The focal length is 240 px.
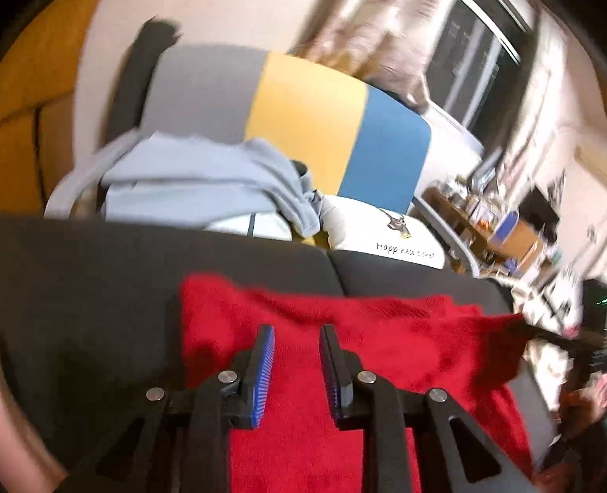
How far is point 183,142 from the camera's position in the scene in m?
0.554

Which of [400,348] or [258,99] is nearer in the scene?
[400,348]

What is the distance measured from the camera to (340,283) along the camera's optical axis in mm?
313

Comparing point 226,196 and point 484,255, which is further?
point 484,255

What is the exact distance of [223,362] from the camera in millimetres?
150

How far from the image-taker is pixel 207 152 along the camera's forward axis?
552 millimetres

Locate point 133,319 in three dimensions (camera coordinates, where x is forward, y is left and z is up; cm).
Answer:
(17.2, 15.6, -6.4)

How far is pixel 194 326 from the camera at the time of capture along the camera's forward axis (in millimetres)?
165

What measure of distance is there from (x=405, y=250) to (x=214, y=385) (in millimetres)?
744

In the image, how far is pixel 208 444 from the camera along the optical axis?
42mm

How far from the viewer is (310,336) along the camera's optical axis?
189 mm

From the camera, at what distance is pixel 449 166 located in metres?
1.280

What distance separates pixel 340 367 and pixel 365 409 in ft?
0.066

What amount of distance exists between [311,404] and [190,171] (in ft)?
1.728

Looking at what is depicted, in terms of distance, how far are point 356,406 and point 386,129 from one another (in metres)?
0.974

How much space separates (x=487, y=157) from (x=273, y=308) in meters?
1.828

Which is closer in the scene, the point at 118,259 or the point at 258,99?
the point at 118,259

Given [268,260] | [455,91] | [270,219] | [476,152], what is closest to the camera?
[268,260]

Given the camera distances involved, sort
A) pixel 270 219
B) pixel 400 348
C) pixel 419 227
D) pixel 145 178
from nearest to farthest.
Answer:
pixel 400 348 → pixel 145 178 → pixel 270 219 → pixel 419 227

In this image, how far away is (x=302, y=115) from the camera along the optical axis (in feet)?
2.388

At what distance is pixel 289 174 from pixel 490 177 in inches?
59.03

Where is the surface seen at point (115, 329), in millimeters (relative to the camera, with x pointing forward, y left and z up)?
(156, 168, -70)

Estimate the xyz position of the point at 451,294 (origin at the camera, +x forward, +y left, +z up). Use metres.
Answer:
(0.406, -0.295, -0.089)
